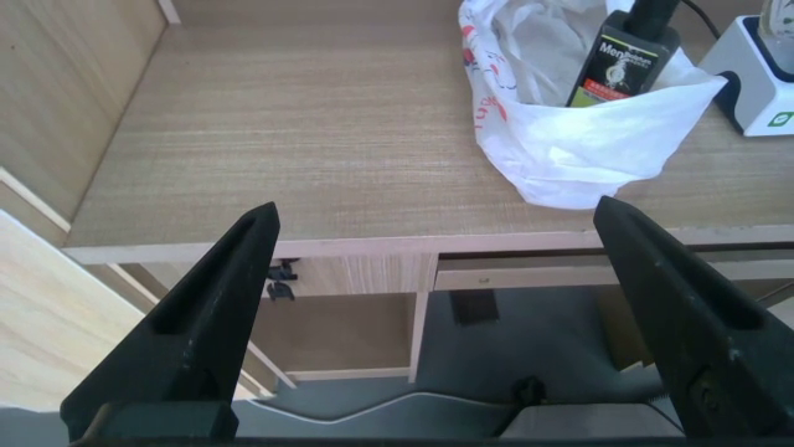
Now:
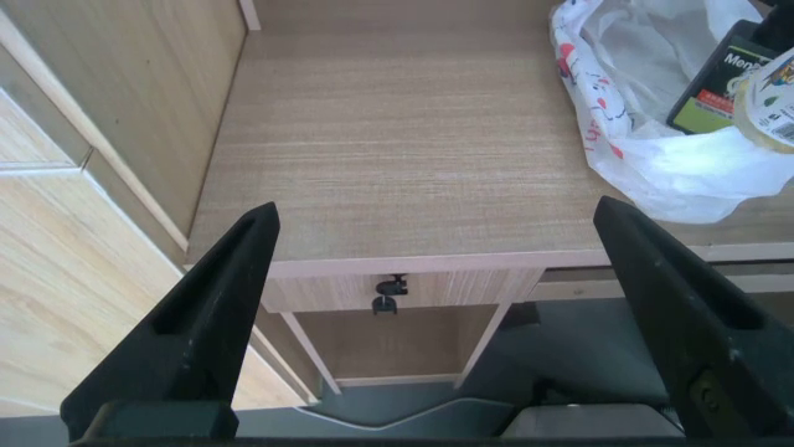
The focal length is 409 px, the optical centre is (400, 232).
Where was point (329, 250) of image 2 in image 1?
[206, 234]
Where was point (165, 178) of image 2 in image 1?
[39, 163]
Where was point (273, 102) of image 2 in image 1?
[179, 93]
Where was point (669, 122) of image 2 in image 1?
hidden
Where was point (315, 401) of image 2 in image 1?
[269, 395]
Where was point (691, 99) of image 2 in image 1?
[580, 89]
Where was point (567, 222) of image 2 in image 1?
[445, 208]
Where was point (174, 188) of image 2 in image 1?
[52, 173]
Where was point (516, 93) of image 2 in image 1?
[421, 84]
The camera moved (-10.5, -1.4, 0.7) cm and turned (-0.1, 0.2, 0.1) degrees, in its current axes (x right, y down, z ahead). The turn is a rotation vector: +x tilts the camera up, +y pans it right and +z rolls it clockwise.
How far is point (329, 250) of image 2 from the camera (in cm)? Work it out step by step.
Match in image 1: (206, 234)
Lens distortion: small
Without the rotation = (206, 234) rotated by (0.1, -0.2, -0.1) degrees = (204, 234)
Parallax in x = 204 - 329 = -125 px
Pixels from centre = 204 - 400 = -196 px
Depth = (focal length * move right - pixels from centre * move ahead) / parallax = (409 * (-10.5) - (-196) * 0.7) / (-125) = (-4294.5 - (-137.2)) / (-125) = -4157.3 / (-125) = 33.3 cm
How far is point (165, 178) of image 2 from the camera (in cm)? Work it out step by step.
Match in image 1: (39, 163)
Lens distortion: small
Without the rotation = (39, 163) rotated by (0.1, -0.2, -0.1) degrees = (36, 163)
Parallax in x = 36 - 165 = -129 px
Pixels from centre = 36 - 400 = -364 px
Depth = (focal length * move right - pixels from centre * move ahead) / parallax = (409 * (-10.5) - (-364) * 0.7) / (-129) = (-4294.5 - (-254.8)) / (-129) = -4039.7 / (-129) = 31.3 cm
